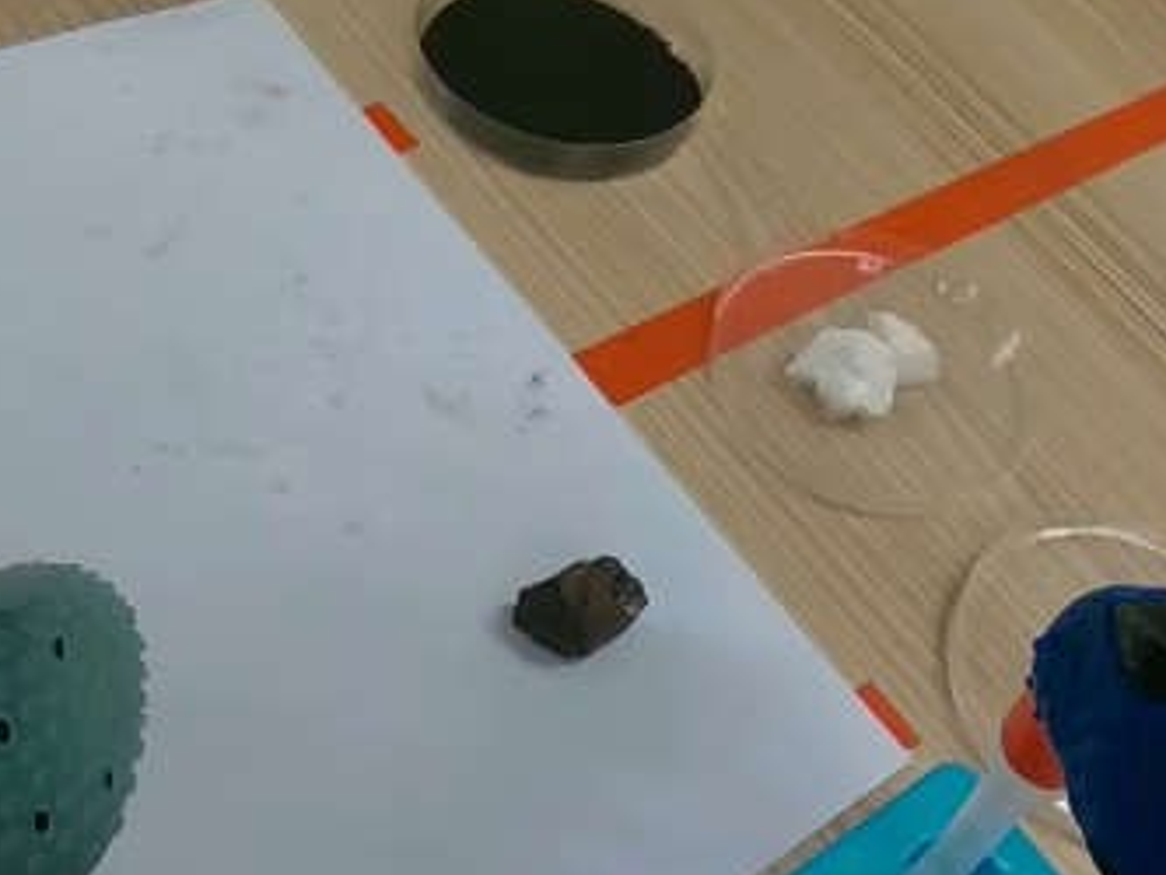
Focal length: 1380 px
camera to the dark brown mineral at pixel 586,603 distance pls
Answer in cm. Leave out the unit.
30.3
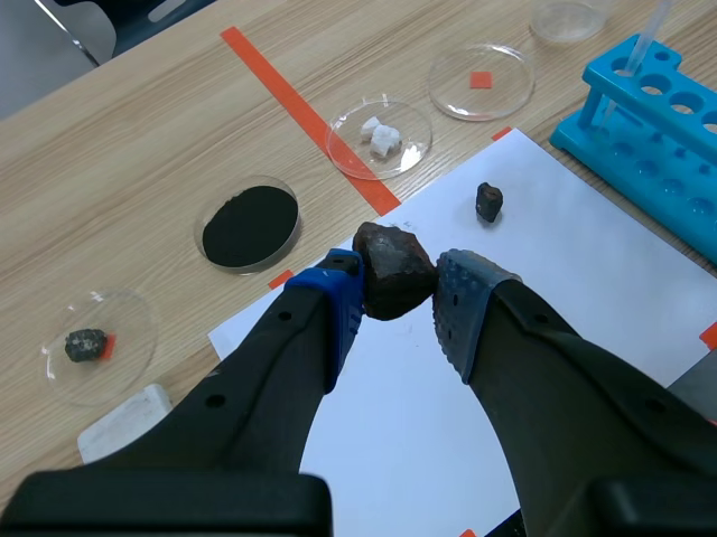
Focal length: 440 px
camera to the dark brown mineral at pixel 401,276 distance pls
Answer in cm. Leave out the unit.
13.5
